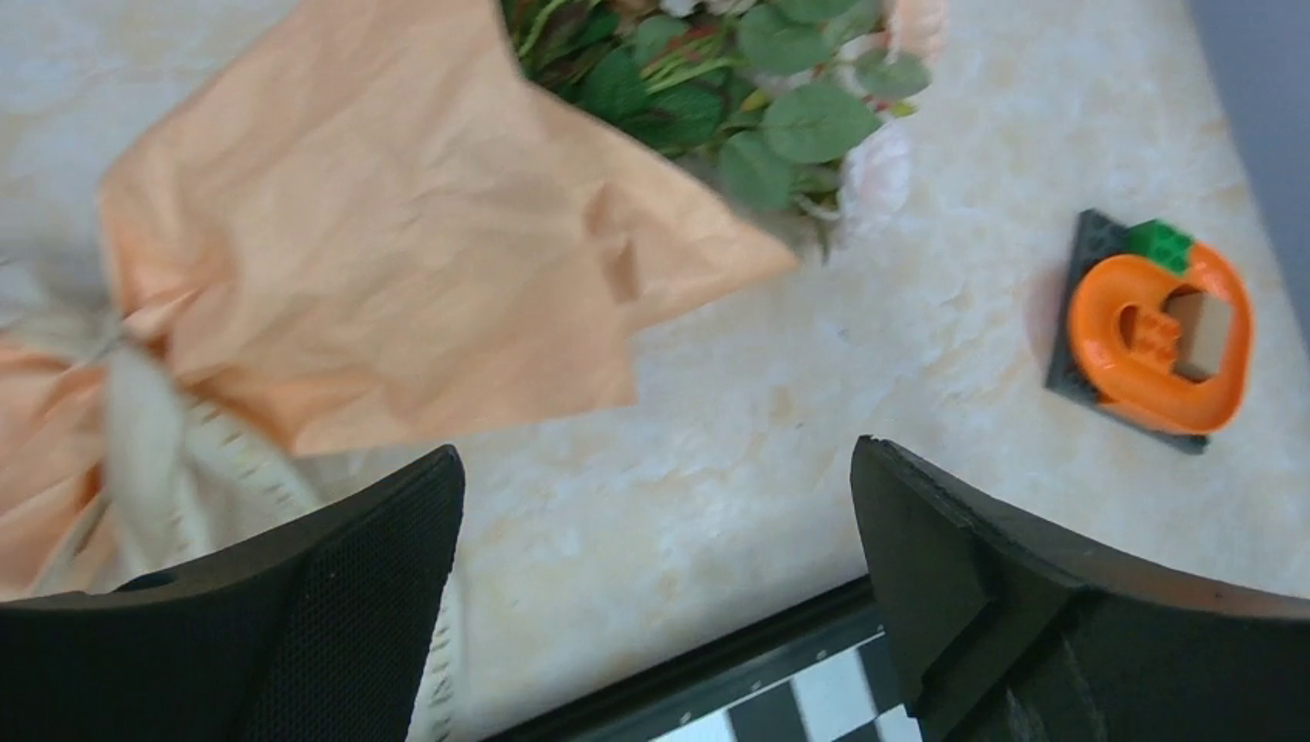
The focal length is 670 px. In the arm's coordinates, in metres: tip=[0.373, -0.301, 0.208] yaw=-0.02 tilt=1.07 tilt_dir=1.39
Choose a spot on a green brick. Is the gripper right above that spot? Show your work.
Green brick: at (1157, 240)
Going straight down, the gripper lands at: (555, 475)
Error right in the picture: about 0.373 m
Error up in the picture: about 0.152 m
Picture right, in the arm's axes = (cos(yaw), sin(yaw)) = (cos(-0.02), sin(-0.02)) = (1.000, -0.020)
Picture up, in the arm's axes = (-sin(yaw), cos(yaw)) = (0.020, 1.000)
Move = error right * picture right + error up * picture up = 0.373 * (1.000, -0.020) + 0.152 * (0.020, 1.000) = (0.376, 0.145) m
New position = tip + move = (0.373, -0.301) + (0.376, 0.145) = (0.749, -0.156) m
Length of the move = sqrt(0.376^2 + 0.145^2) = 0.403 m
Lined up (within 0.02 m)? 0.403 >= 0.02, so no
